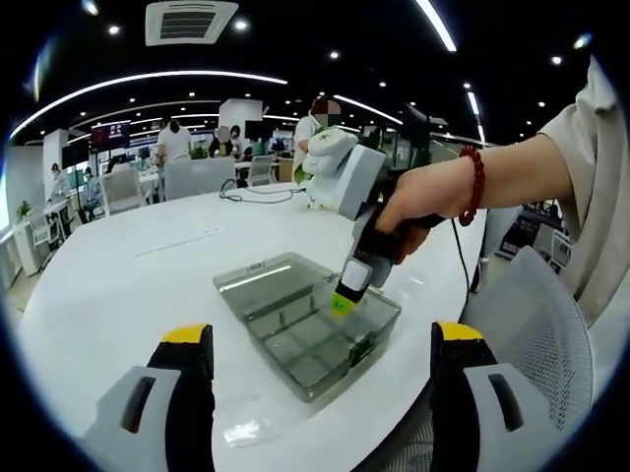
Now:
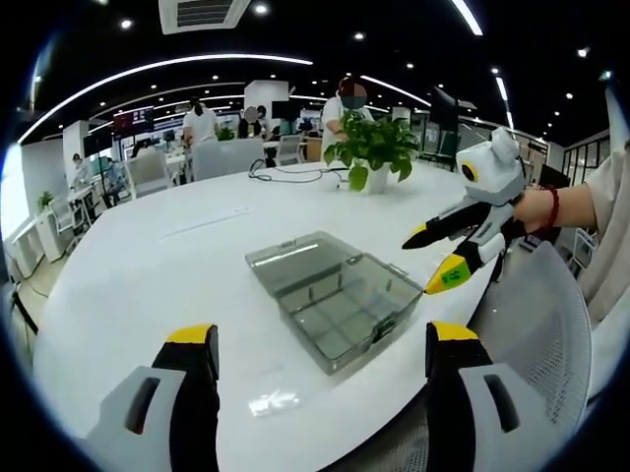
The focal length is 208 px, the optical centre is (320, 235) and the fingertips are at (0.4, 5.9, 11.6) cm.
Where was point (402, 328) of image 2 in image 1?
[381, 350]
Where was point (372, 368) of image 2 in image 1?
[351, 394]
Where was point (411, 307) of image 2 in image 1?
[390, 326]
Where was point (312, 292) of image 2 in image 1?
[283, 316]
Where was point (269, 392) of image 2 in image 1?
[243, 422]
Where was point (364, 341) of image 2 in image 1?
[342, 365]
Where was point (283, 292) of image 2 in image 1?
[253, 316]
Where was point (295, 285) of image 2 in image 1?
[266, 309]
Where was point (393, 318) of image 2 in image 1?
[371, 339]
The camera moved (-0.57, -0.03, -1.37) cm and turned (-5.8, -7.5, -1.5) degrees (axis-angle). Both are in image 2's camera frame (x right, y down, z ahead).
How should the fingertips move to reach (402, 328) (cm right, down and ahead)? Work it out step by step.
In image 1: (381, 350)
Lens distortion: too large to triangulate
Depth: about 24.2 cm
Right of the camera: about 11.0 cm
Down from the camera: about 12.5 cm
From the fingertips = (right, down, depth) - fingertips = (11.0, 12.5, 24.2) - (0.4, 5.9, 11.6) = (10.6, 6.6, 12.6) cm
Between the fingers? no
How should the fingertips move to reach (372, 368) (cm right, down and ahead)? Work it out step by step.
In image 1: (351, 394)
Lens distortion: too large to triangulate
Depth: about 19.5 cm
Right of the camera: about 5.9 cm
Down from the camera: about 15.1 cm
From the fingertips = (right, down, depth) - fingertips = (5.9, 15.1, 19.5) - (0.4, 5.9, 11.6) = (5.5, 9.2, 7.9) cm
Between the fingers? no
